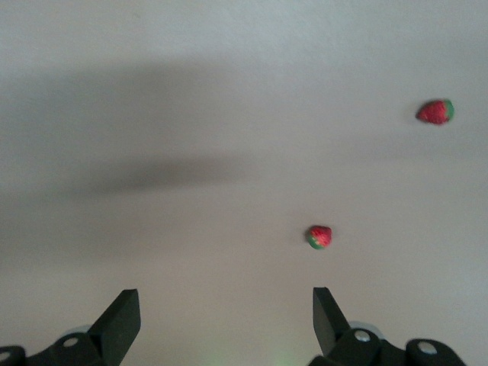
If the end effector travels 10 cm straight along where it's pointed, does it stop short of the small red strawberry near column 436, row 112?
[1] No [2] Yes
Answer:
[2]
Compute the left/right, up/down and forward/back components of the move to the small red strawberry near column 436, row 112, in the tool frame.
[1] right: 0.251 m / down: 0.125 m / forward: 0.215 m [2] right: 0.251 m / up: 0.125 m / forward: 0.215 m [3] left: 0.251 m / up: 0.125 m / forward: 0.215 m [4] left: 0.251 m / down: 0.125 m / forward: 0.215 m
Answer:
[2]
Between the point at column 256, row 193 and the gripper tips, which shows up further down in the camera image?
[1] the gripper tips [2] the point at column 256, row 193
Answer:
[1]
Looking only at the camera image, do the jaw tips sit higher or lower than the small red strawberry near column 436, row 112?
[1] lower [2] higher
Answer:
[1]
